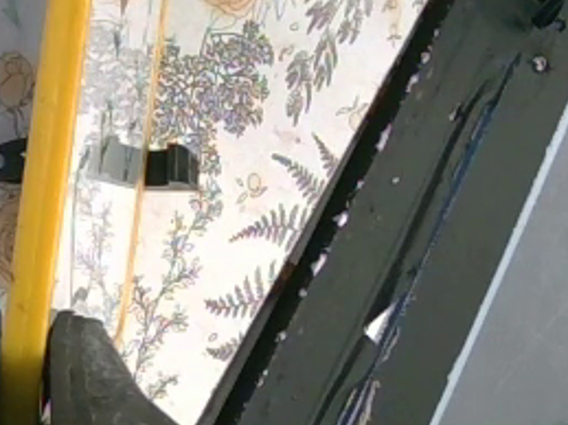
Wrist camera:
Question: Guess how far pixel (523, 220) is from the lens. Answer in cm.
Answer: I'd estimate 57.0cm.

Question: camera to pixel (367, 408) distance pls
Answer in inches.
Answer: That's 18.5in.

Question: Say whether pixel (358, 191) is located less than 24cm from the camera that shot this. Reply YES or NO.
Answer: NO

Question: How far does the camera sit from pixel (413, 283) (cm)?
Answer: Close to 49.5cm.

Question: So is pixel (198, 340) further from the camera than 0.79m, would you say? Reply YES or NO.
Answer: NO

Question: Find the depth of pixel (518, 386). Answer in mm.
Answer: Its depth is about 575mm.

